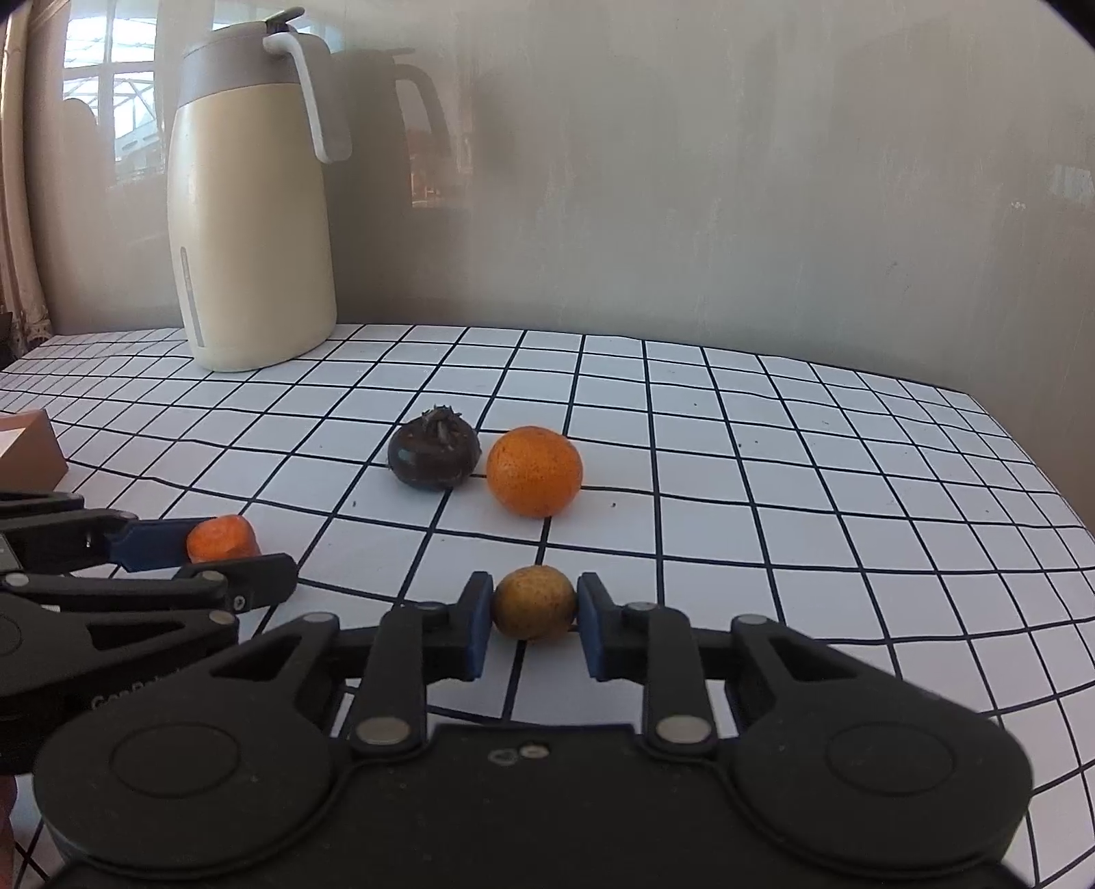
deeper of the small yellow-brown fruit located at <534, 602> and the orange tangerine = the orange tangerine
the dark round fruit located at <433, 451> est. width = 1.7 inches
